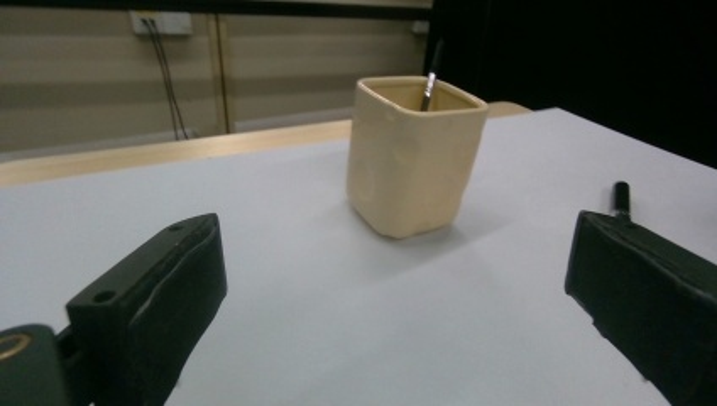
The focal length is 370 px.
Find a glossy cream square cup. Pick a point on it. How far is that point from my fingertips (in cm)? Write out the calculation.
Where the fingertips would meet: pixel (392, 224), depth: about 11.2 cm
Glossy cream square cup: pixel (415, 146), depth: about 24.4 cm
Forward = object depth - fingertip depth = 24.4 - 11.2 = 13.2 cm
Right of the fingertips: about 2.8 cm
Down from the fingertips: about -4.4 cm
Distance = sqrt(forward^2 + right^2 + down^2) = sqrt(13.2^2 + 2.8^2 + (-4.4)^2) = 14.2 cm
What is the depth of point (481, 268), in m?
0.28
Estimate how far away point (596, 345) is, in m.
0.23
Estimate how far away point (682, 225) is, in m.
0.37
